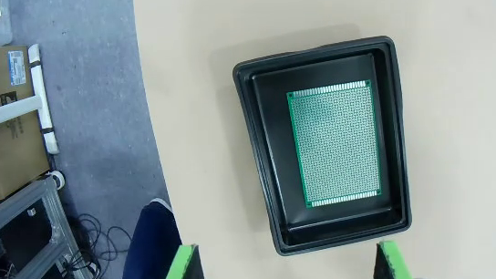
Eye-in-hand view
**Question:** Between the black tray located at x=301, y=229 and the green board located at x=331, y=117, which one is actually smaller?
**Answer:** the green board

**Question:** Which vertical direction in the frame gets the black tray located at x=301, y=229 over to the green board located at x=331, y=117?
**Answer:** up

